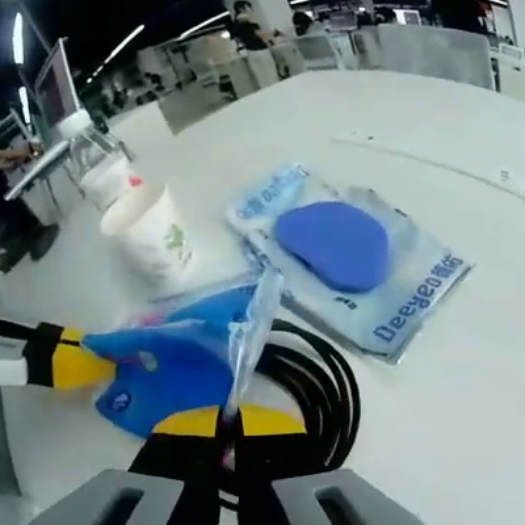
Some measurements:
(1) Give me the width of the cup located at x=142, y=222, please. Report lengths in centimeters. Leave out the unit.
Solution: 5.7
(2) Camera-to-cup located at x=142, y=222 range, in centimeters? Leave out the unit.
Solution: 19.7
